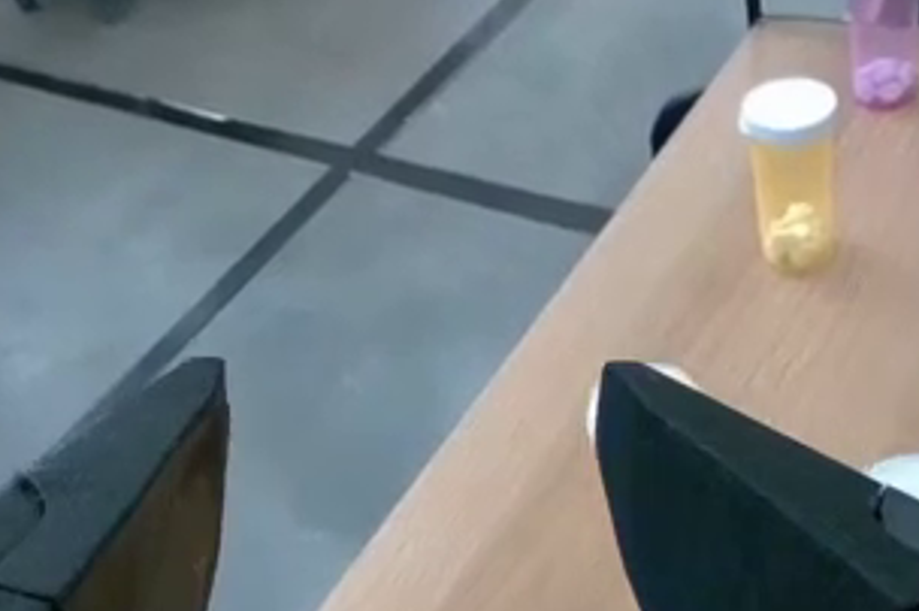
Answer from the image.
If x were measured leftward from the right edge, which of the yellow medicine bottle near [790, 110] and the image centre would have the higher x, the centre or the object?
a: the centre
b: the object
a
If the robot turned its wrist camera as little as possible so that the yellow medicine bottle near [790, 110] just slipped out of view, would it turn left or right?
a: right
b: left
b
